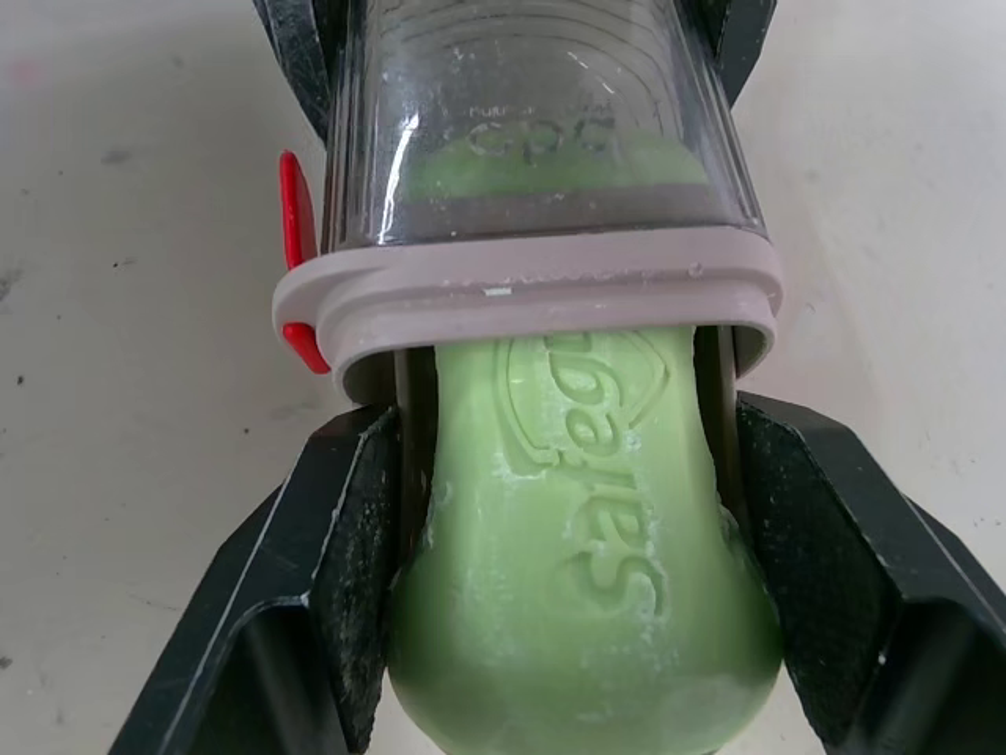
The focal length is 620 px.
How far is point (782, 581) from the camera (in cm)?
7.6
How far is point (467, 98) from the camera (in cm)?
8.5
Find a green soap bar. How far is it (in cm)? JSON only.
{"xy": [583, 598], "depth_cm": 6.8}
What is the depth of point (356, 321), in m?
0.073
